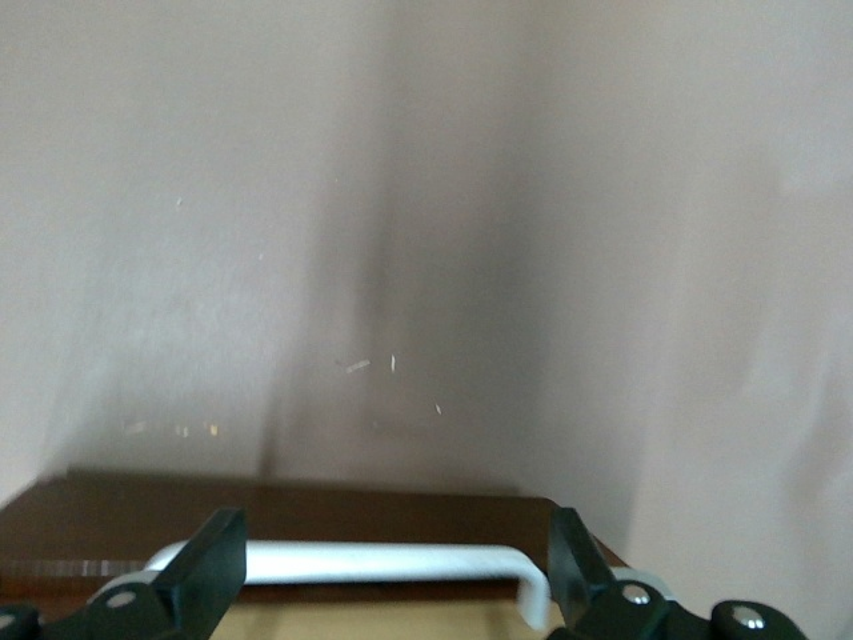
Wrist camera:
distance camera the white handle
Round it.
Roughly 8 in.
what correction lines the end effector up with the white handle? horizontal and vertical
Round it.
Left 2 in, then down 1 in.
